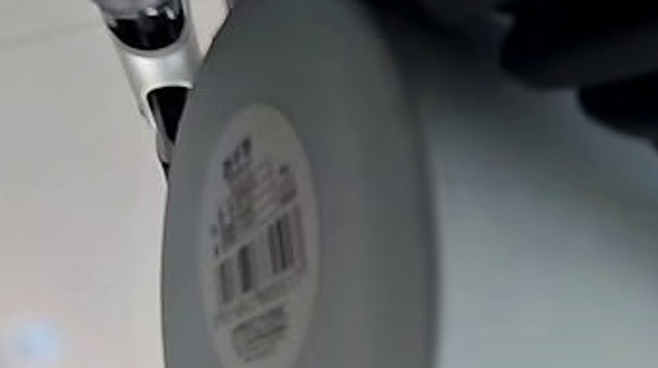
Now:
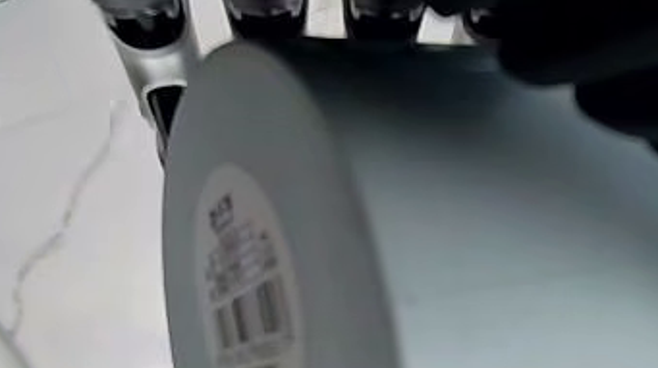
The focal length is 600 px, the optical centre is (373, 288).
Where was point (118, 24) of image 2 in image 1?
on the gripper
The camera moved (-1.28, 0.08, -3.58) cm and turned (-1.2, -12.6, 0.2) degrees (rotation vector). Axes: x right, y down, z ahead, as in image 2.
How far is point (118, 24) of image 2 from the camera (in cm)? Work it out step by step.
Match in image 1: it moves with the camera, so can't triangulate
Depth ≈ 10.7 cm
